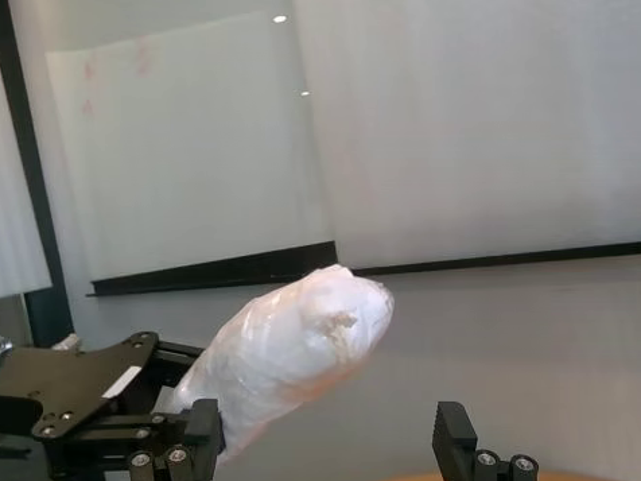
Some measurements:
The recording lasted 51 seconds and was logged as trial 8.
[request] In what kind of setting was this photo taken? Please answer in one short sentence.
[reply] It was taken indoors, facing a wall with a large whiteboard.
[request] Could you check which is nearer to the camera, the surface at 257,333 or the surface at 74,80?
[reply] The surface at 257,333
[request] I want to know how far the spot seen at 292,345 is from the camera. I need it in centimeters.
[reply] 19.4 centimetres
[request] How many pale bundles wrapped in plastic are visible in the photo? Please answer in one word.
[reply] One
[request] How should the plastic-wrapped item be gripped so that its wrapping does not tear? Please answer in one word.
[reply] Gently
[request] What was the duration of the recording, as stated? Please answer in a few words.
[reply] 51 seconds
